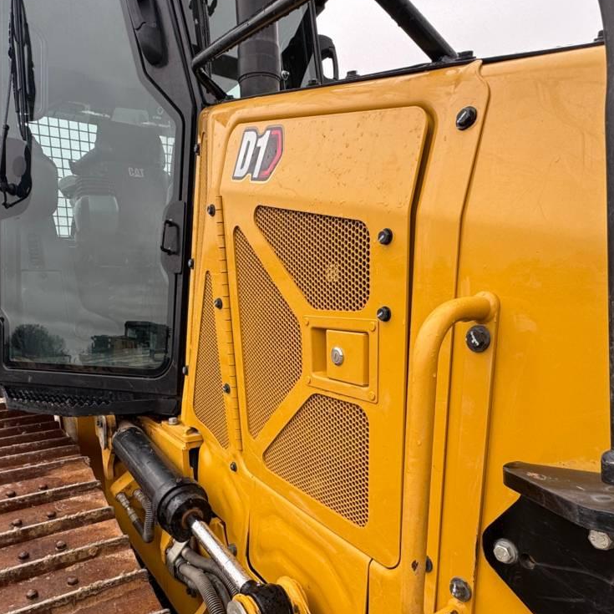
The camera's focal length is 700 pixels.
Which of the spot at <581, 434> or the mesh grille panel near <265, 337> is the shorter distance from the camera?
=> The spot at <581, 434> is in front.
Checking: how far is the wiper arm near <21, 102> from my camera right now? Round it.
=> About 166cm from the camera.
Give the depth of the spot at <597, 603> relative to the camera. Round it.
=> 74cm.
Could you work out the distance between the wiper arm near <21, 102> and the mesh grille panel near <265, 337>? Round it.
=> Around 97cm, point to point.
From the camera's viewpoint, is the spot at <154, 337> closer in than the spot at <570, 594>?
=> Nope
Using depth, how far is the spot at <597, 603> from the spot at <581, 434>? Round it.
=> I'd say 18cm.
